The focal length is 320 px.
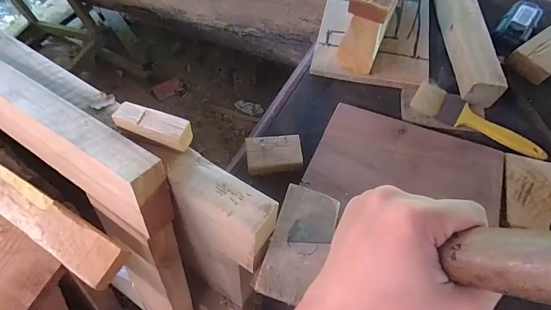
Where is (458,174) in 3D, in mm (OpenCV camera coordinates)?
(221, 23, 386)

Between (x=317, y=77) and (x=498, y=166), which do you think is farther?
(x=317, y=77)

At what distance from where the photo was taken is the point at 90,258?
31.7cm

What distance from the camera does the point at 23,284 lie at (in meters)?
0.334

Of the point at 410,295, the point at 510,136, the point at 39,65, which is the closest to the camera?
the point at 410,295

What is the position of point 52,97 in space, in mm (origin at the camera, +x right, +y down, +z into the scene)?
(-225, -58, 323)

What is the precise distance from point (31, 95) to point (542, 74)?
25.21 inches

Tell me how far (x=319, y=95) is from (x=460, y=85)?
0.648 feet

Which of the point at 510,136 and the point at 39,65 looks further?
the point at 510,136

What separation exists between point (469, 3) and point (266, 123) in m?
0.364

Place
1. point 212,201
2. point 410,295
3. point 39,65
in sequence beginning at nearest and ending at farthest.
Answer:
point 410,295 → point 212,201 → point 39,65

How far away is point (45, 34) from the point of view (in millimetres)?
1586

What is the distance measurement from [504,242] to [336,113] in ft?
0.973

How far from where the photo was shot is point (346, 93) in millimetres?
481

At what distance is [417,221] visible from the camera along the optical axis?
16.9cm

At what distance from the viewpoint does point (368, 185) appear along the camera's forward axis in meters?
0.381

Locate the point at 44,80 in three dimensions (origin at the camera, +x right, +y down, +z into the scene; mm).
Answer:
(-252, -81, 347)

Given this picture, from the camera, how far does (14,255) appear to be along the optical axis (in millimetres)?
349

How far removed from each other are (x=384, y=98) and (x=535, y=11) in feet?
0.978

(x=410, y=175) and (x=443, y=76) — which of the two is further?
(x=443, y=76)

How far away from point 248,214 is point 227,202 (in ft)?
0.074

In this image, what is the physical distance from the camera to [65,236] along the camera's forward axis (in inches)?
12.97

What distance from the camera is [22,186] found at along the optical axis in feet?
1.196
